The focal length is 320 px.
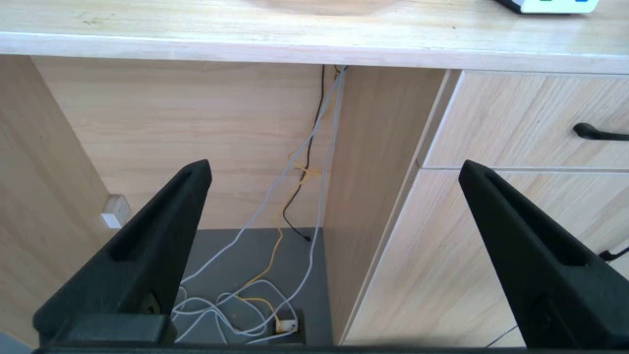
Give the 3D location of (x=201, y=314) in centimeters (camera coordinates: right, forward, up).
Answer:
(-34.6, 102.1, -40.7)

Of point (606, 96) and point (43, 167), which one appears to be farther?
point (43, 167)

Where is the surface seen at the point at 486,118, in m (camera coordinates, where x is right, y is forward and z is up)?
(0.197, 0.365, 0.075)

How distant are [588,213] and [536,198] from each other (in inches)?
5.23

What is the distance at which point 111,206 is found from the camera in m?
1.020

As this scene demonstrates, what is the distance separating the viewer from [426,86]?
37.4cm

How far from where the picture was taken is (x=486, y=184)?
116 mm

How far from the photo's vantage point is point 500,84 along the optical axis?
32.9 cm

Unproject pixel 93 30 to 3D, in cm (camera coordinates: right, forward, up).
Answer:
(-20.2, 29.9, 14.2)

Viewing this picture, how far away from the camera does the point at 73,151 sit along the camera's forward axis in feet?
2.845

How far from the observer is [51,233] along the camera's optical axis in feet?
2.616

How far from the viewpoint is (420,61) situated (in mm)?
319

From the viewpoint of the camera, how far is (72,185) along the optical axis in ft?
2.838

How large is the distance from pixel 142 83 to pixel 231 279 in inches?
25.84

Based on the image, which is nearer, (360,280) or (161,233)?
(161,233)

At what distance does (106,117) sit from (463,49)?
0.866 m

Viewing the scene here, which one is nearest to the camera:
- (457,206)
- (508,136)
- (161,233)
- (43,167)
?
(161,233)

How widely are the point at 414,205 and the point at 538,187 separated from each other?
198mm

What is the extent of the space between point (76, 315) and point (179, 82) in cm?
81.1

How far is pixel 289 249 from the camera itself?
1.163m

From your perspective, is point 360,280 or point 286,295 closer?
point 360,280

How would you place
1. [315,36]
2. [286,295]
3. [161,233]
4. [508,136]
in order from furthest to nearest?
[286,295]
[508,136]
[315,36]
[161,233]

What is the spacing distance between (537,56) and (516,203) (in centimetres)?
28.1
